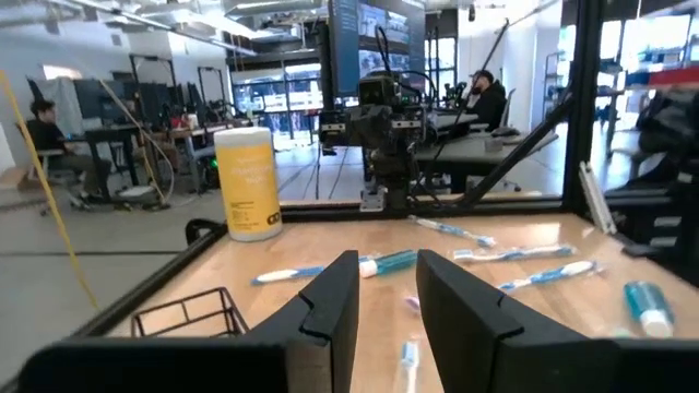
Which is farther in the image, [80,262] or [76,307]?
[80,262]

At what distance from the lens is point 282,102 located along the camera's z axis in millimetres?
5469

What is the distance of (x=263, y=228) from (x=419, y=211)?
1.064 feet

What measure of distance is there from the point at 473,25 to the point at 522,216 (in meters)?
4.965

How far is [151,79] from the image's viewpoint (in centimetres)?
528.1

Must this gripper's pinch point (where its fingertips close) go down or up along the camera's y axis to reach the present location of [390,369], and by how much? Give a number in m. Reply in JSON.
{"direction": "down", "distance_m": 0.145}

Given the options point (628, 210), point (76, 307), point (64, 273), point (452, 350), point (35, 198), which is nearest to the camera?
point (452, 350)

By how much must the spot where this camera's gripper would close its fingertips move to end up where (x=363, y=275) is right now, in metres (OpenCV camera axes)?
(0.006, 0.092, 0.411)

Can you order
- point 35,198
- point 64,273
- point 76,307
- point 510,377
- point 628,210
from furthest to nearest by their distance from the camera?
point 35,198 > point 64,273 > point 76,307 > point 628,210 > point 510,377

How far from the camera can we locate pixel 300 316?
0.215ft

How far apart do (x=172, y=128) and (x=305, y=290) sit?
17.088 feet

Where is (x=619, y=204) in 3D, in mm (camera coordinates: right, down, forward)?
(544, 9, 712)

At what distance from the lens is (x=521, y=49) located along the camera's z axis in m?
4.814

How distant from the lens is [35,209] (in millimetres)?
4443

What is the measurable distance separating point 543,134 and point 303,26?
5614mm

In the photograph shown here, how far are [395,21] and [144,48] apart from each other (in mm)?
5429

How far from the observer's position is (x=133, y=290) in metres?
0.493

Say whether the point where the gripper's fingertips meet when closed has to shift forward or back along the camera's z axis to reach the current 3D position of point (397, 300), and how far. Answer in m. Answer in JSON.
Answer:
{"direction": "forward", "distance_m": 0.347}

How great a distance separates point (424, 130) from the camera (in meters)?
0.562

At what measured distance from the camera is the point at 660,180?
0.765 meters

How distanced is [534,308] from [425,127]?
0.303 m

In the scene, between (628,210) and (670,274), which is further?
(628,210)

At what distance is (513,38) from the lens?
484.4cm

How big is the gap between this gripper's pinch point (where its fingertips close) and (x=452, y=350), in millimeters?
37

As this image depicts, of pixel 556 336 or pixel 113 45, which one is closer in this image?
pixel 556 336

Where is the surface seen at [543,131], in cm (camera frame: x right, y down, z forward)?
(38.0, -13.7, 70.0)

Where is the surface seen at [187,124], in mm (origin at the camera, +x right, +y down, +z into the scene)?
(-2244, -1022, 4787)
